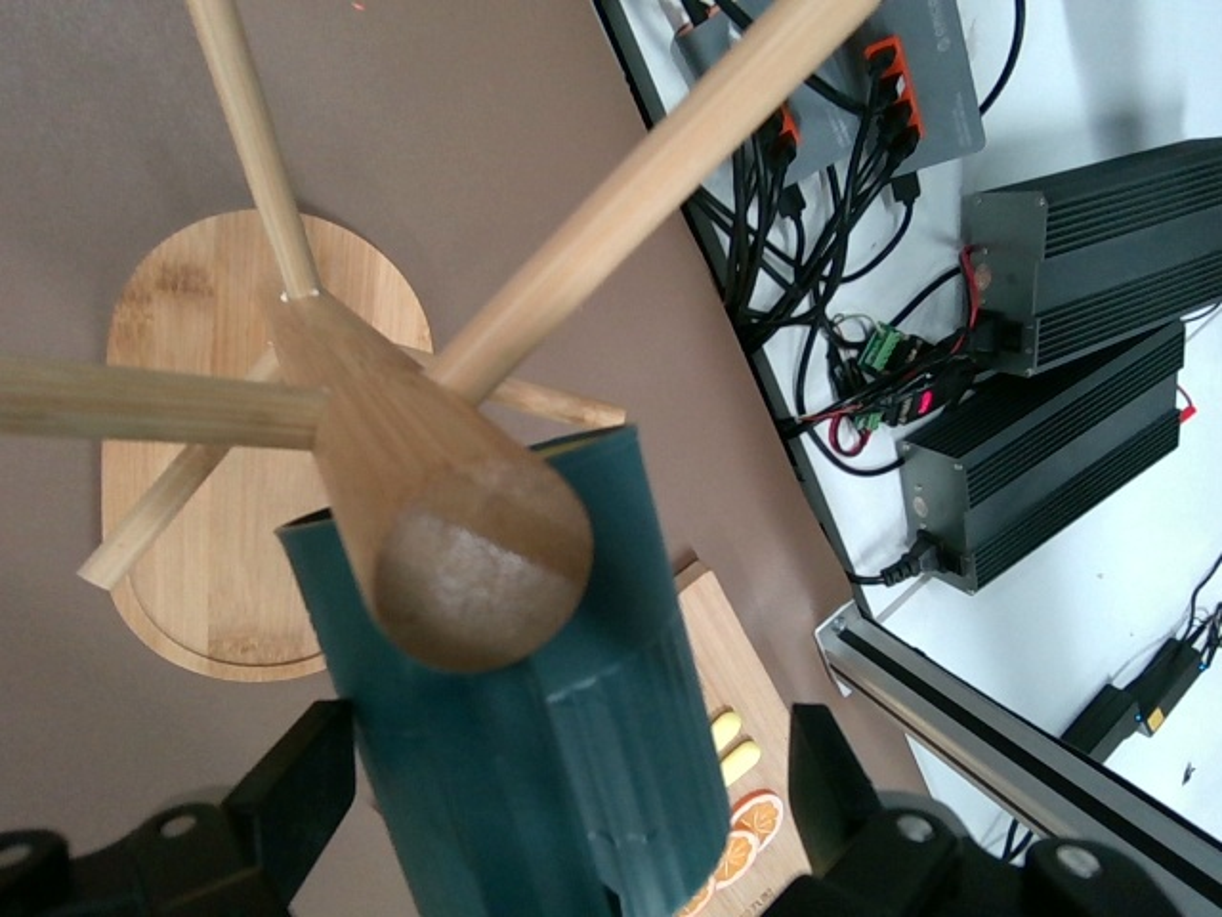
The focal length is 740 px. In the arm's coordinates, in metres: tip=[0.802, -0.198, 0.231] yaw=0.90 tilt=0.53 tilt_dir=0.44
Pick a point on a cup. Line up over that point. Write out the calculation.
Cup: at (554, 765)
Spot straight below the gripper: (570, 746)
Error right in the image ≈ -0.019 m
Error up in the image ≈ 0.030 m (measured parallel to the ground, though from here the point appears below the landing spot)
Image right, in the arm's axes = (cos(yaw), sin(yaw)) = (cos(0.90), sin(0.90)) = (0.622, 0.783)
Image up, in the arm's axes = (-sin(yaw), cos(yaw)) = (-0.783, 0.622)
Move = error right × image right + error up × image up = -0.019 × (0.622, 0.783) + 0.030 × (-0.783, 0.622) = (-0.035, 0.004) m
Goal = tip + move = (0.802, -0.198) + (-0.035, 0.004) = (0.767, -0.194) m
Length of the move = √((-0.035)² + 0.004²) = 0.035 m
Lined up already (within 0.02 m)? 0.035 ≥ 0.02, so no
